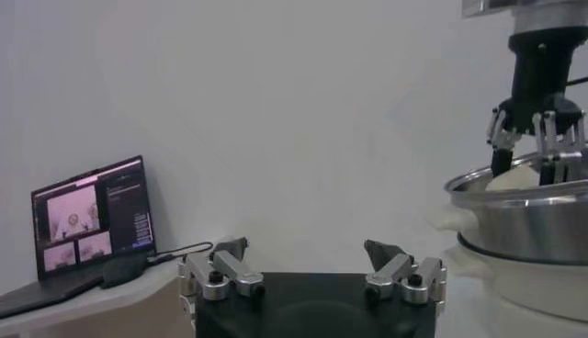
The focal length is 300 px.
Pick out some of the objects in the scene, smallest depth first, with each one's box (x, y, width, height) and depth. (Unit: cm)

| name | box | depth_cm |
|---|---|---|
| silver metal steamer pot | [445, 153, 143, 112] | 28.3 |
| white electric cooker | [429, 168, 159, 170] | 30.2 |
| black laptop | [0, 156, 155, 162] | 79.9 |

